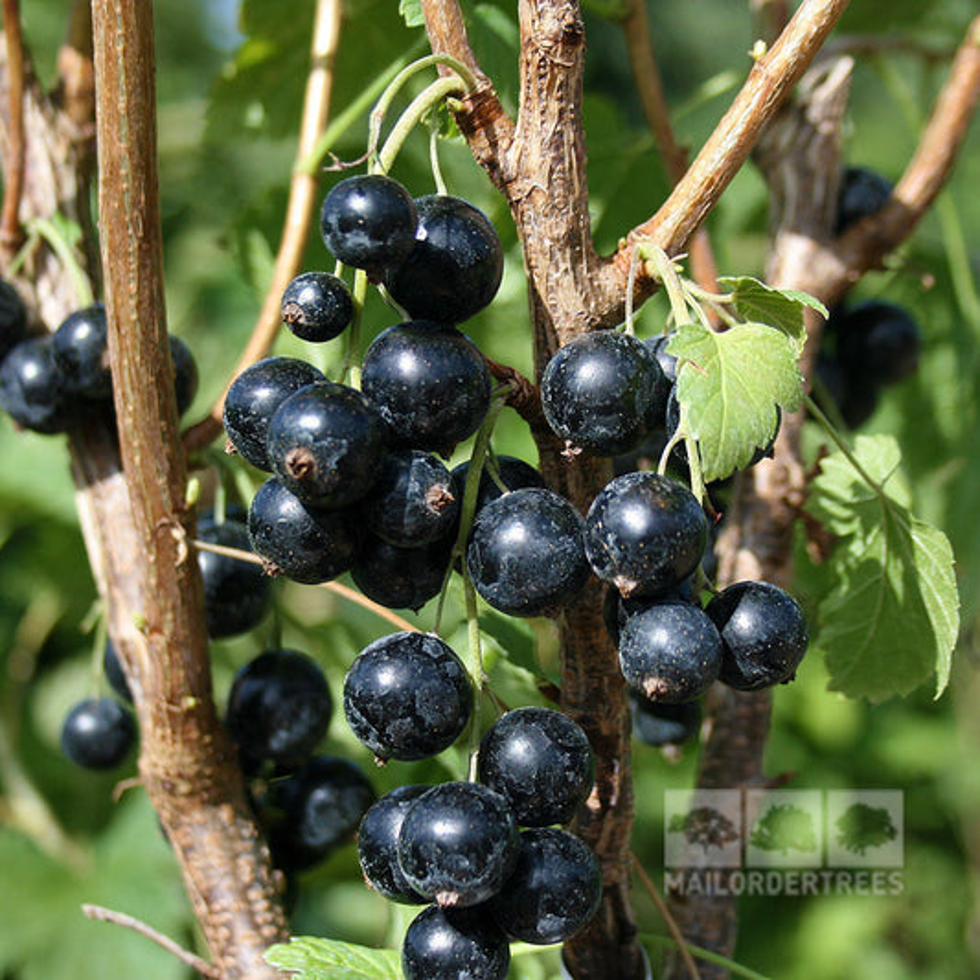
Operator: Is the glossy black fruit at pixel x=407, y=695 out past 200 mm from the camera?
Robot: nope
Operator: how far behind point x=420, y=701, depth-wise, is the green leaf at pixel x=883, y=583?
Robot: 34 mm
Operator: Camera distance of point x=499, y=515?
Robot: 154 mm
Operator: 120 mm — is point x=144, y=67 closer than that to the camera?
Robot: nope
Operator: I want to know how far point x=620, y=776 is from the camera.
Robot: 167 mm
Operator: Measure the green leaf at pixel x=883, y=583 to the glossy black fruit at pixel x=407, y=695, straight line.
Robot: 60 mm
